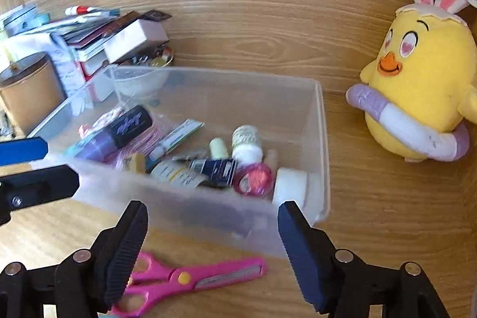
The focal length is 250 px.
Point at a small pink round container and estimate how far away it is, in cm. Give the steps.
Position in the image: (253, 181)
Edge pixels: (233, 180), (273, 180)
Size in pixels = 273 - 233 = 40 px
Real size ≈ 3.5 cm
Distance = focal length × real size / size in pixels = 250 × 3.5 / 40 = 21.9 cm
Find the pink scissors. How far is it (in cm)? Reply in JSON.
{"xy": [205, 277], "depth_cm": 16.8}
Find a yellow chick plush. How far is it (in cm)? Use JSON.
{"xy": [416, 95], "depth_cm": 17.3}
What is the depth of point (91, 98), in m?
0.277
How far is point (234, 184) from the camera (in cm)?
21.4
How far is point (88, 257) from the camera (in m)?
0.070
